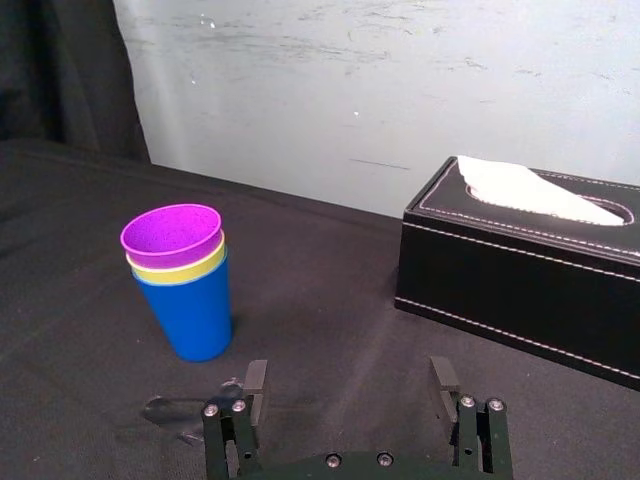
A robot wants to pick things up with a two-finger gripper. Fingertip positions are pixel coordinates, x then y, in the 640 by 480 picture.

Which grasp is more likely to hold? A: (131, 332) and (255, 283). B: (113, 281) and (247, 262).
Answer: B

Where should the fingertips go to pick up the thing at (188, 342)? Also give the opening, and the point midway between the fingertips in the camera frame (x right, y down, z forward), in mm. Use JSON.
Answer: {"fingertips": [[116, 281], [241, 248]], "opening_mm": 84, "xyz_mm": [-97, 12, 269]}

